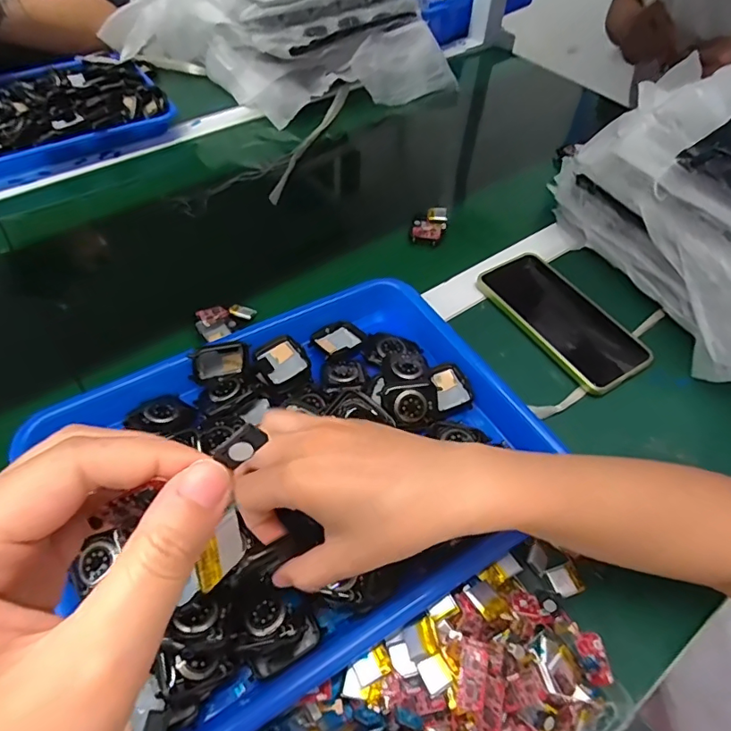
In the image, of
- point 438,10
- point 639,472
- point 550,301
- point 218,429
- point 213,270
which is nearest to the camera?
point 639,472

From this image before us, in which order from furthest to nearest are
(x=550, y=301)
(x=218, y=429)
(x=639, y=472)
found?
(x=550, y=301), (x=218, y=429), (x=639, y=472)

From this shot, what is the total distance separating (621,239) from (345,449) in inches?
14.62

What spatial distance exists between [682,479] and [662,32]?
0.717m

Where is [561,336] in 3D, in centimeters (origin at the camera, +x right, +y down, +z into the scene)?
(22.5, -3.3, 57.7)

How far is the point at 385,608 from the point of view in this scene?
0.991 ft

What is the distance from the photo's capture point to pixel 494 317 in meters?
0.474

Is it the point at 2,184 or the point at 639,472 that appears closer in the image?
the point at 639,472

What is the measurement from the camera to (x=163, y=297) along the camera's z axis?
112.9 centimetres

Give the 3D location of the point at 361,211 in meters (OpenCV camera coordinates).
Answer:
(-0.014, -0.545, 1.779)

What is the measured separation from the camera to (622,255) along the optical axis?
0.482m

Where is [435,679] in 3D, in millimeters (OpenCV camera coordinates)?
(39, 173, 277)

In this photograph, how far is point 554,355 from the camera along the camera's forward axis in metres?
0.440

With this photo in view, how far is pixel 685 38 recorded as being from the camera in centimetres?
70.6

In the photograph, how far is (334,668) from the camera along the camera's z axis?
28.5cm

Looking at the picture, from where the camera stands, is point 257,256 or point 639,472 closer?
point 639,472

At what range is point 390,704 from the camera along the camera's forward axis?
278 millimetres

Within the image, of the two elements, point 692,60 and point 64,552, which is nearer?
point 64,552

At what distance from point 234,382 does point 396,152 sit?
1.351m

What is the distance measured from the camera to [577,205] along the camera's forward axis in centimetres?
50.4

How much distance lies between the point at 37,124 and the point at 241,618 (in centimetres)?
62.3

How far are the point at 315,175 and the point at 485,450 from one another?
1835 millimetres

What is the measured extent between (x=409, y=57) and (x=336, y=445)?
0.689 metres
